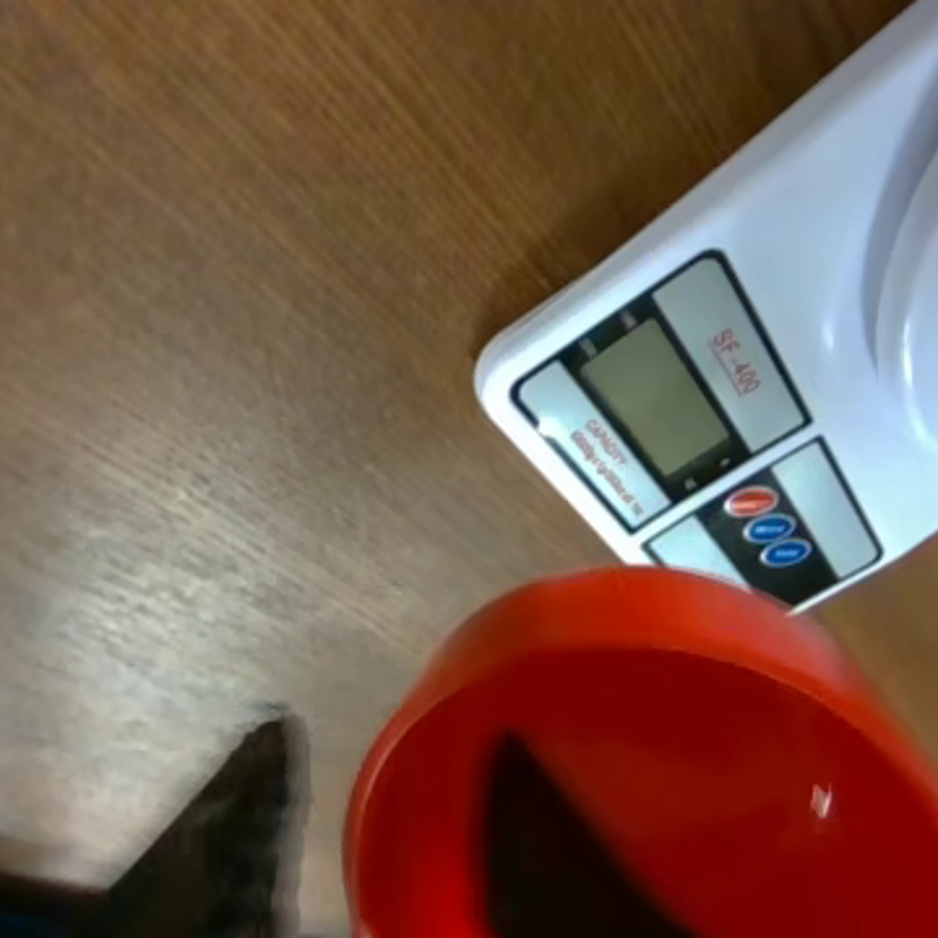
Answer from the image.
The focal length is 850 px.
breadth of the display (meters):
0.02
distance camera to the red button (meters):
0.24
est. distance the scale located at x=746, y=392 to the display located at x=642, y=381 (meters):
0.03
